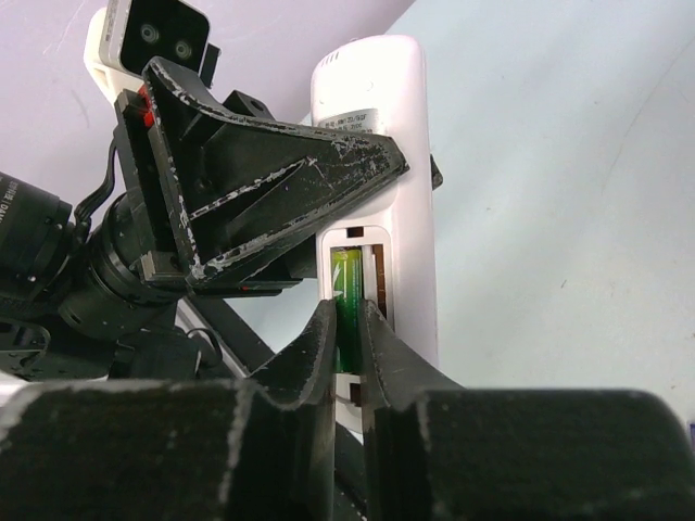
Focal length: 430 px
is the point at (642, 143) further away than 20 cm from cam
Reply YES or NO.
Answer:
YES
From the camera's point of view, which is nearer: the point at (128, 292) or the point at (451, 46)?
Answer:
The point at (128, 292) is nearer.
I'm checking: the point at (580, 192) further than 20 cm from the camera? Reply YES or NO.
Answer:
YES
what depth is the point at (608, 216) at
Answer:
I'd estimate 40.6 cm.
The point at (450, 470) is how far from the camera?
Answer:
Looks like 3.5 cm.
